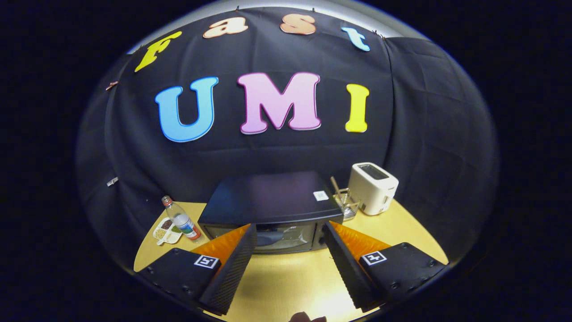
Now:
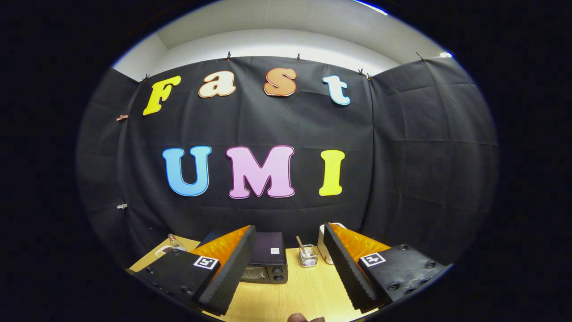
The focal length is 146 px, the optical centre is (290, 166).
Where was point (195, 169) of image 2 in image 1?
[196, 106]
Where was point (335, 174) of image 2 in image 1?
[361, 110]
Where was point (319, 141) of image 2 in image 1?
[344, 75]
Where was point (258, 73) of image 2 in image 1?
[272, 17]
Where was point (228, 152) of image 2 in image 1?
[240, 79]
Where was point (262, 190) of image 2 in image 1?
[283, 121]
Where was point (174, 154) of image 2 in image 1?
[169, 94]
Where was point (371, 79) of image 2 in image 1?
[385, 39]
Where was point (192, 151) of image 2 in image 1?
[193, 85]
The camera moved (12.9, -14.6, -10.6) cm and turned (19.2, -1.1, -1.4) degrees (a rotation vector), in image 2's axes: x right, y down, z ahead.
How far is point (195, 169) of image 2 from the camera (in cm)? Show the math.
Match in image 1: (196, 106)
Lens distortion: too large to triangulate
Estimated depth ~ 66.8 cm
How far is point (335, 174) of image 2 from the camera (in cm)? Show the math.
Match in image 1: (361, 110)
Lens distortion: too large to triangulate
Estimated depth ~ 83.2 cm
